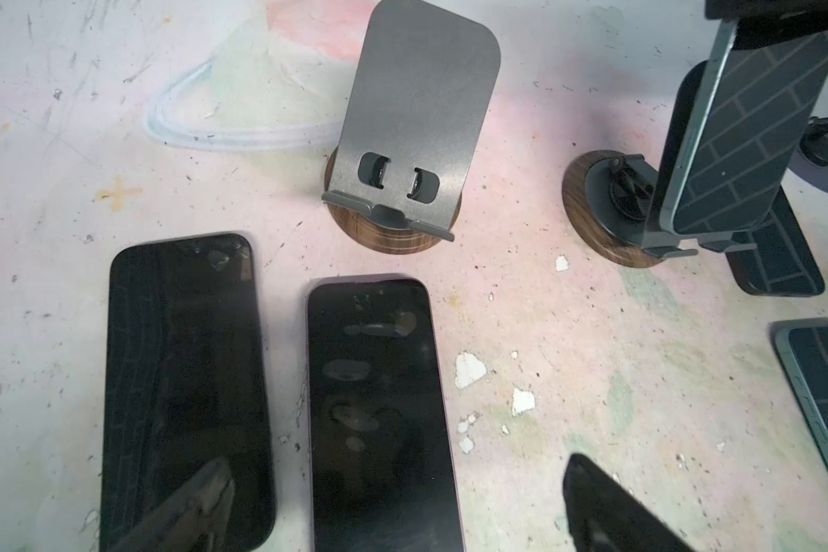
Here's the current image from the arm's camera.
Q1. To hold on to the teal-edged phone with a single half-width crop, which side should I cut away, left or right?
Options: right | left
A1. left

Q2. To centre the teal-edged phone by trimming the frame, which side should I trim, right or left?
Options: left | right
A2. left

